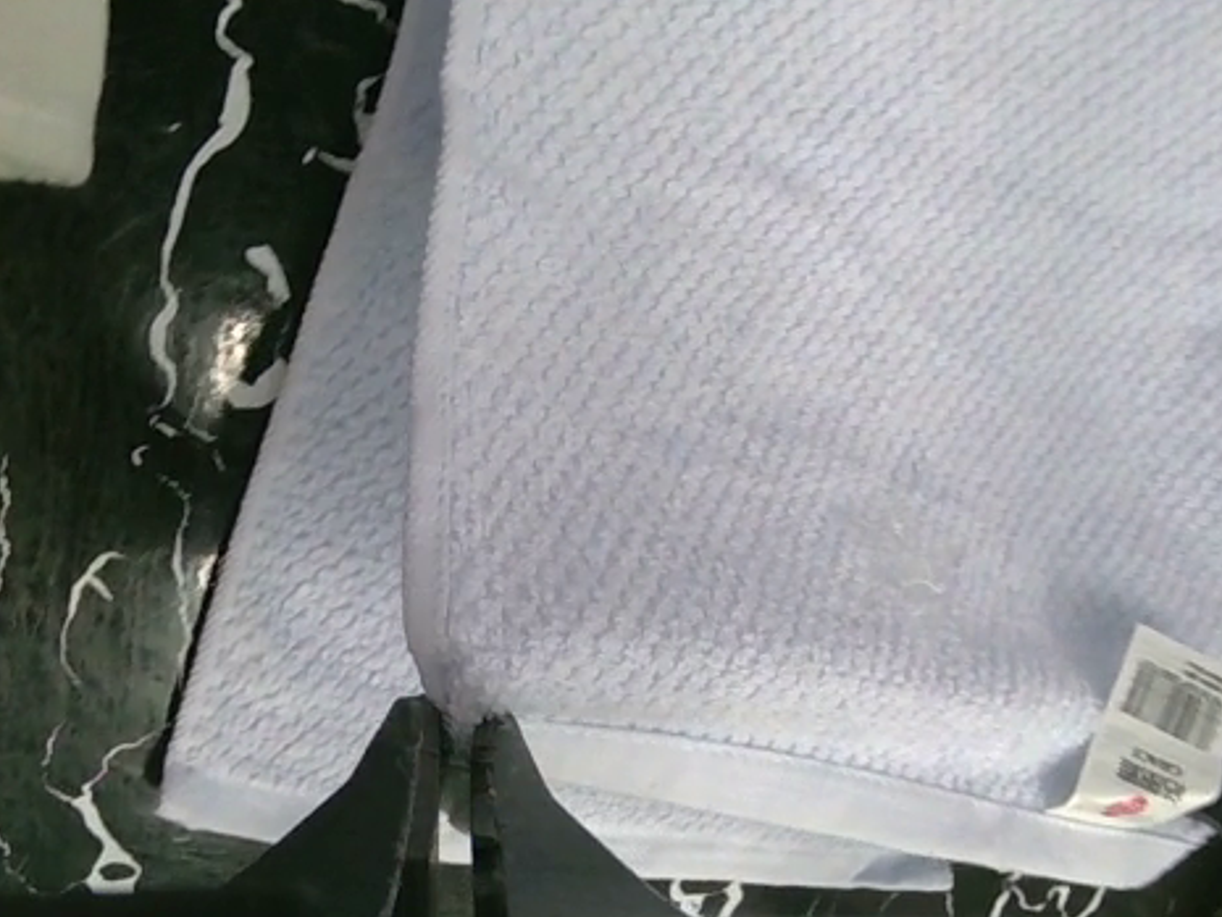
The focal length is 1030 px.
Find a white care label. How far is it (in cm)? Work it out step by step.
Location: (1173, 713)
Edges: (1125, 826), (1203, 656)
Span in pixels = sqrt((1203 - 1125)^2 + (826 - 656)^2) = 187 px
Physical span: about 4.0 cm
Distance = focal length * physical span / span in pixels = 1030 * 4.0 / 187 = 22.0 cm
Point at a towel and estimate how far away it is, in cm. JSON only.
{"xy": [871, 295], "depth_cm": 17.8}
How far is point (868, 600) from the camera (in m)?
0.189
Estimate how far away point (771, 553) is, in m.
0.182
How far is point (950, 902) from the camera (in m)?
0.324
